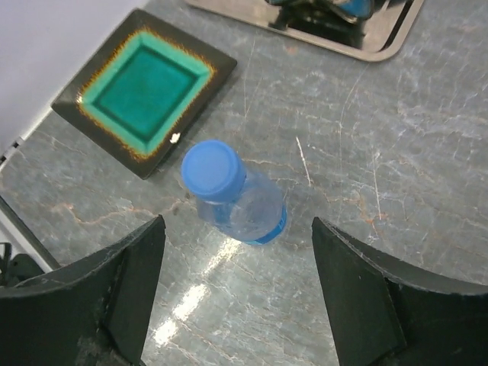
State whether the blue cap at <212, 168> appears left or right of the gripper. left
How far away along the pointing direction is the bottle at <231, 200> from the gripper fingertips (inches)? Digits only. 0.8
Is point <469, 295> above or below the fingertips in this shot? below
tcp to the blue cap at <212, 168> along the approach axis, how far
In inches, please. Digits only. 1.1
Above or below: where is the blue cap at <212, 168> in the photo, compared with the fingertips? above
